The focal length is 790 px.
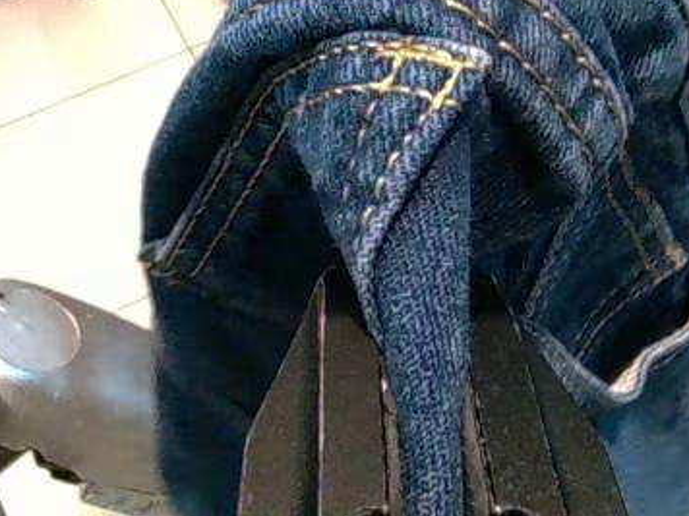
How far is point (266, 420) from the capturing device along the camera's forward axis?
74 mm

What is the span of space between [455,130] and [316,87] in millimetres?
16

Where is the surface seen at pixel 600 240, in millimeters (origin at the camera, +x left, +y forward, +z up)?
(-42, 131, 3)

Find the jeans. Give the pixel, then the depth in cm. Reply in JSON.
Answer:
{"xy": [490, 41], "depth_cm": 8.5}

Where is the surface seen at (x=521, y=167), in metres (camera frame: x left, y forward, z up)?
(-0.021, 0.092, 0.011)

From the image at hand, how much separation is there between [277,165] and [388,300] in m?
0.031

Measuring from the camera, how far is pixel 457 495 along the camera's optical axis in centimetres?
7.1

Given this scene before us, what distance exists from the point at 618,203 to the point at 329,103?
7.1 centimetres

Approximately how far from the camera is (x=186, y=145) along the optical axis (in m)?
0.103

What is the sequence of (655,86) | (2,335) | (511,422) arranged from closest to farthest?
(511,422), (655,86), (2,335)

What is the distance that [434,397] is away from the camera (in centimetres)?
7.2

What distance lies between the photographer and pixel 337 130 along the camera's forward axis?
0.081m

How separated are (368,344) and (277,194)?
1.20 inches

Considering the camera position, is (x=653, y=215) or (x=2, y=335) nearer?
(x=653, y=215)

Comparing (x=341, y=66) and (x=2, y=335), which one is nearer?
(x=341, y=66)

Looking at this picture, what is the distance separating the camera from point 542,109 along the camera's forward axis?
8.7 centimetres

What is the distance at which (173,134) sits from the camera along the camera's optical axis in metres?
0.103

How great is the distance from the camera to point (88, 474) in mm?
399
